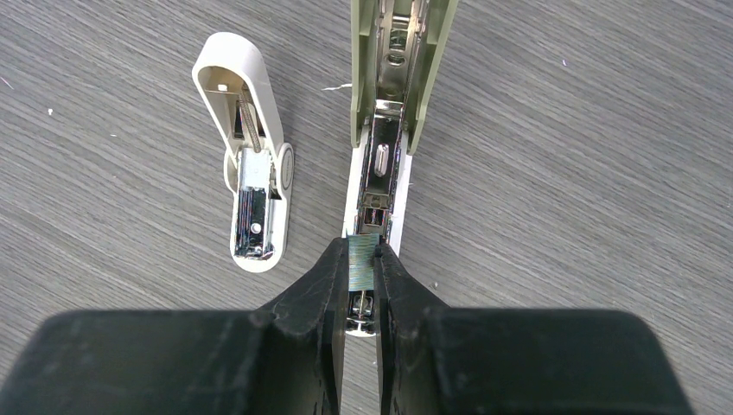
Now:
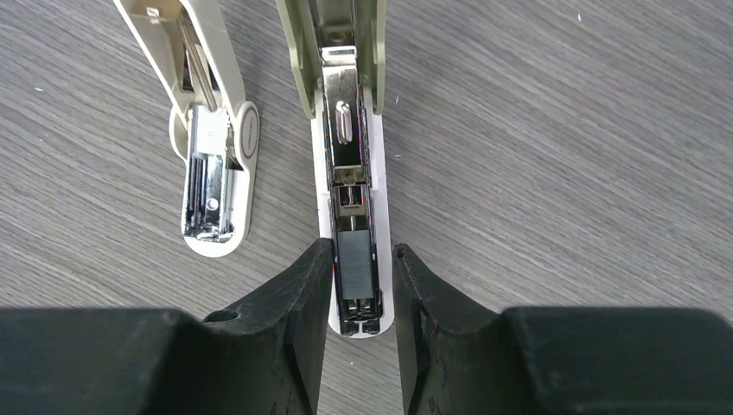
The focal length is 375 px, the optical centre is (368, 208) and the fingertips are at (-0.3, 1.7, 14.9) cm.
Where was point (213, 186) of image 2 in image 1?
[256, 213]
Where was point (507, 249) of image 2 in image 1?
[507, 262]
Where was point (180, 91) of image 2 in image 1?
[232, 138]
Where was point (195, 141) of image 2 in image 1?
[243, 177]
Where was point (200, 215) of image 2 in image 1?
[245, 237]
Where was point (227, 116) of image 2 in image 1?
[270, 156]
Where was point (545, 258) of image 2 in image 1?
[541, 269]
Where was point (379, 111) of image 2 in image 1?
[411, 151]
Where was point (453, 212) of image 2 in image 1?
[459, 231]
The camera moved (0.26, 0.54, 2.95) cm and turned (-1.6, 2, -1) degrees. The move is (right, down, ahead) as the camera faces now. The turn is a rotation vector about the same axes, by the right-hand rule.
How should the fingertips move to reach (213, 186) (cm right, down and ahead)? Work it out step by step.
Same point in image 1: (256, 213)
Lens distortion: small
Without the rotation = (256, 213) rotated by (1.6, -2, 1) degrees = (242, 200)
Disparity in x = 242 − 213 = 29 px
Pixels from centre = 242 − 368 = -126 px
Depth = (focal length × move right − pixels from centre × move ahead) ÷ disparity = (375 × 0.26 − (-126) × 2.95) ÷ 29 = (97.5 − (-371.7)) ÷ 29 = 469.2 ÷ 29 = 16.2 cm
Right of the camera = (x − centre x) × depth ÷ focal length = (213 − 368) × 16.2 ÷ 375 = -6.7 cm
Down from the camera = (y − centre y) × depth ÷ focal length = (186 − 208) × 16.2 ÷ 375 = -1.0 cm
Offset = (right, down, depth) − fingertips = (-6.7, -1.0, 16.2) − (-0.3, 1.7, 14.9) = (-6.4, -2.7, 1.3) cm
Is that point where the fingertips would close? no
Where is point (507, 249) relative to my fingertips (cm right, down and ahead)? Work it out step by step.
Same point in image 1: (507, 262)
Lens distortion: small
Without the rotation = (507, 262) rotated by (1.6, -2, 1) degrees = (491, 253)
Disparity in x = 491 − 507 = -16 px
Pixels from centre = 491 − 368 = 123 px
Depth = (focal length × move right − pixels from centre × move ahead) ÷ disparity = (375 × 0.26 − 123 × 2.95) ÷ (-16) = (97.5 − 362.85) ÷ (-16) = -265.35 ÷ (-16) = 16.6 cm
Right of the camera = (x − centre x) × depth ÷ focal length = (507 − 368) × 16.6 ÷ 375 = 6.2 cm
Down from the camera = (y − centre y) × depth ÷ focal length = (249 − 208) × 16.6 ÷ 375 = 1.8 cm
Offset = (right, down, depth) − fingertips = (6.2, 1.8, 16.6) − (-0.3, 1.7, 14.9) = (6.5, 0.1, 1.7) cm
Is that point where the fingertips would close? no
